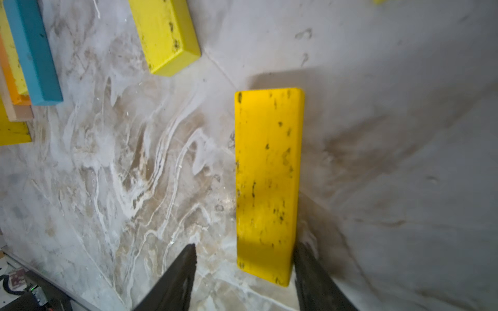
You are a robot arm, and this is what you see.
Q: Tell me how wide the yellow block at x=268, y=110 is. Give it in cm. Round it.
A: About 3 cm.
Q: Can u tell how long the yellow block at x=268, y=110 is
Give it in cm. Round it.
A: About 9 cm.
